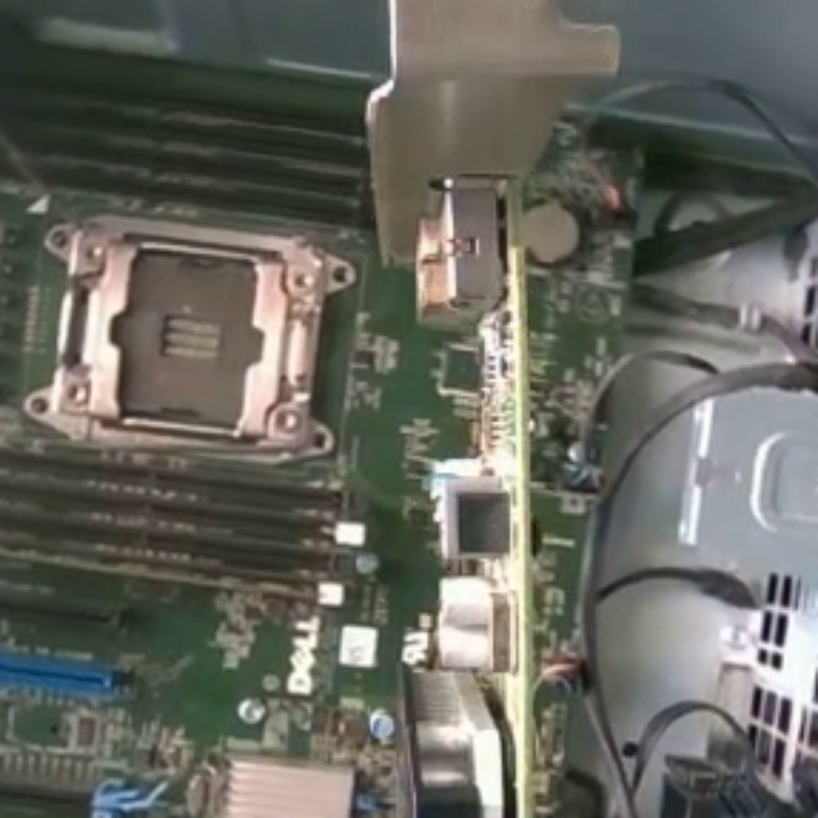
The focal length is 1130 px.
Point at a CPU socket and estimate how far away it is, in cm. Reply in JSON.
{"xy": [192, 323], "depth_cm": 37.3}
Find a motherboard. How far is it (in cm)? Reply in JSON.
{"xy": [121, 480], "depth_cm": 37.3}
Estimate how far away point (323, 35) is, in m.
0.342
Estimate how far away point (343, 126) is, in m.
0.372
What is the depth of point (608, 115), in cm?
36.9
